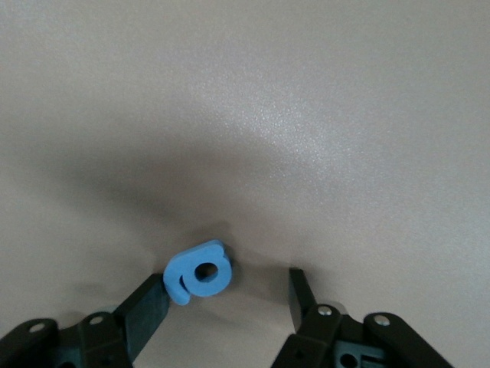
Query: alignment move for the blue letter at (198, 272)?
Result: left: 1.2 cm, up: 2.0 cm
